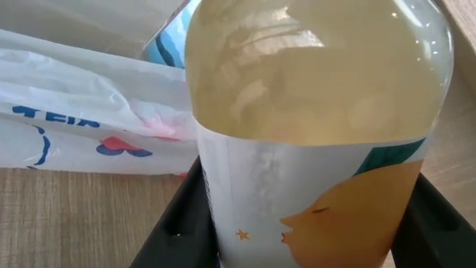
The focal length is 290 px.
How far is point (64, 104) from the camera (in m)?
0.135
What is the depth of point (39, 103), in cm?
12.9
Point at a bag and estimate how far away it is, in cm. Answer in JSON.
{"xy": [88, 108], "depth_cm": 14.2}
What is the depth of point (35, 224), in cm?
15.8
